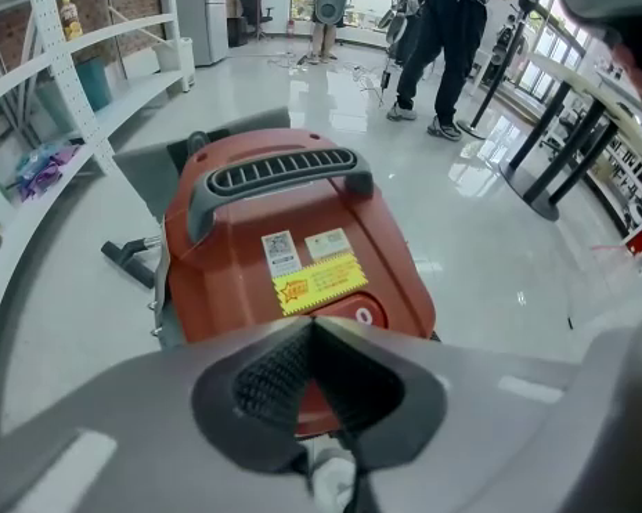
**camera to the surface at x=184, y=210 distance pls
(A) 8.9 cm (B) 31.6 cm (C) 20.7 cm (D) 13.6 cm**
D

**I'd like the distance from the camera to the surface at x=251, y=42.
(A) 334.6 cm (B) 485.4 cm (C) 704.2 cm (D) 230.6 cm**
D

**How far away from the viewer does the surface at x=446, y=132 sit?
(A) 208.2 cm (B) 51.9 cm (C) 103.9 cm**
C

